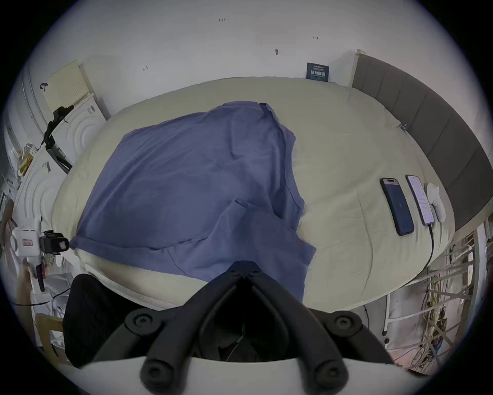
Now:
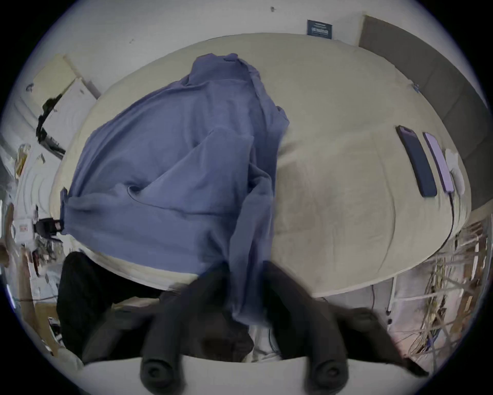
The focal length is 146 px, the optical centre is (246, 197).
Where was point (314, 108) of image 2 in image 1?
[315, 175]
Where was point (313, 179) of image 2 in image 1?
[312, 236]
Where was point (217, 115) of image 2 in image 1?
[240, 181]
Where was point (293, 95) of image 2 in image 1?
[299, 163]
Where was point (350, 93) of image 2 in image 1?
[343, 154]
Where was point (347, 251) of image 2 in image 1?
[335, 284]
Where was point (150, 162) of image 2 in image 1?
[183, 214]
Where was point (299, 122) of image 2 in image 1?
[303, 190]
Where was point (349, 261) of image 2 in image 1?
[337, 290]
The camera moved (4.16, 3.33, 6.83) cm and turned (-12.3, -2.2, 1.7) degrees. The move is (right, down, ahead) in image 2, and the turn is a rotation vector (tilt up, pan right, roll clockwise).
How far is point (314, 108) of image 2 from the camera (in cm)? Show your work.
Match in image 1: (315, 175)
Lens distortion: too large to triangulate
Depth by eye ≈ 18.7 cm
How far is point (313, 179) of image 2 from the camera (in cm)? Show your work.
Match in image 1: (312, 236)
Lens distortion: too large to triangulate
Depth by eye ≈ 15.5 cm
